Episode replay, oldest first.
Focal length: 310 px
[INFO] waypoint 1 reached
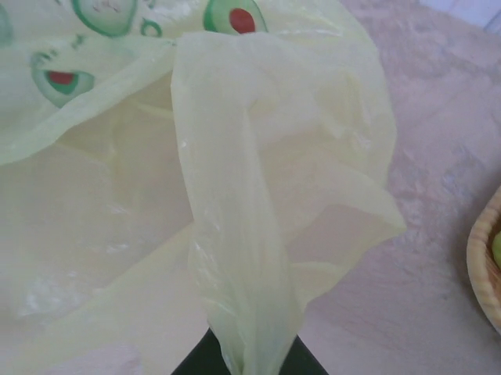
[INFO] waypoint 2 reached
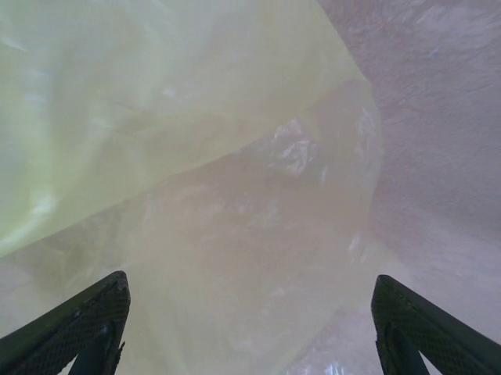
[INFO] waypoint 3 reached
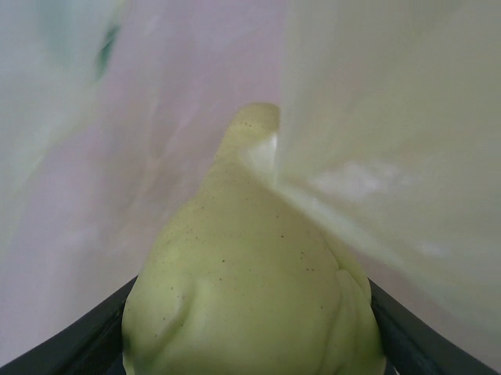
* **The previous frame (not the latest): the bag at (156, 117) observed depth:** 247 mm.
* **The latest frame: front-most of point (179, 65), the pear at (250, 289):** The pear at (250, 289).
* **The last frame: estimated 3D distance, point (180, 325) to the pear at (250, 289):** 16 mm.
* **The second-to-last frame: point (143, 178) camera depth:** 245 mm.
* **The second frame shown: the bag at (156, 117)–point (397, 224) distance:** 190 mm.
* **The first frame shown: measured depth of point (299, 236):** 242 mm.
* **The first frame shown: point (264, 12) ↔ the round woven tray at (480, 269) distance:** 245 mm.
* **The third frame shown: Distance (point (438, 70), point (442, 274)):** 98 mm.
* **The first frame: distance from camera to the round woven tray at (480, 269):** 214 mm.
